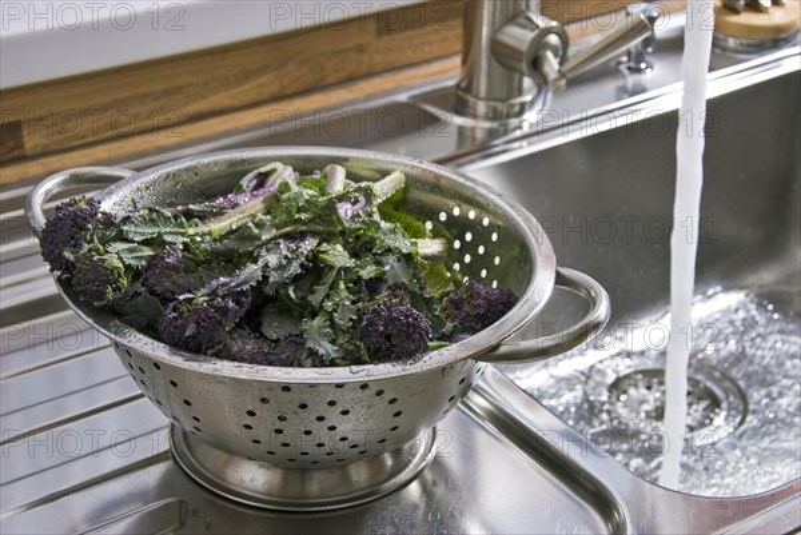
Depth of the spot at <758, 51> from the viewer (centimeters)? 141.0 centimeters
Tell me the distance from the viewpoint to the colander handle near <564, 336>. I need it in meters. 0.875 meters
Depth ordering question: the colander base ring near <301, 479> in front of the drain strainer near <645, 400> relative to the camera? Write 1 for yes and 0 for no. 1
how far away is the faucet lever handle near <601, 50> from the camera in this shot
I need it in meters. 1.236 meters
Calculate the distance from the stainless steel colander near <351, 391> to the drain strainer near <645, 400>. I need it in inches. 18.0 inches
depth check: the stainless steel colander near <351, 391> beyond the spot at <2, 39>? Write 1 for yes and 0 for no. 0
